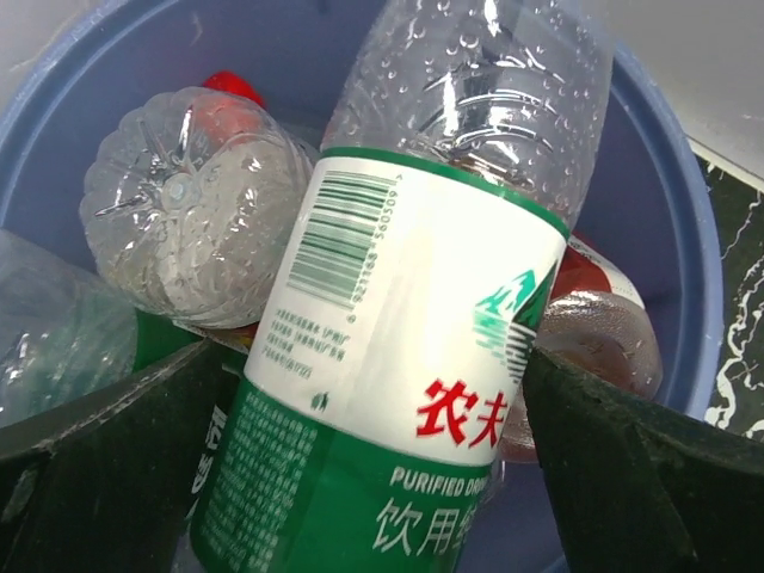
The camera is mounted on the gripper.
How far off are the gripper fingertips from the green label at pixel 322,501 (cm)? 5.6 centimeters.
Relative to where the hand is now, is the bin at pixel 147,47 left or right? Left.
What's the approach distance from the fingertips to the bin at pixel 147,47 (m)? 0.115 meters.
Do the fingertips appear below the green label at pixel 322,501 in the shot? No.
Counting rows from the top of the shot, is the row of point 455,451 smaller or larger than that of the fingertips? Larger.
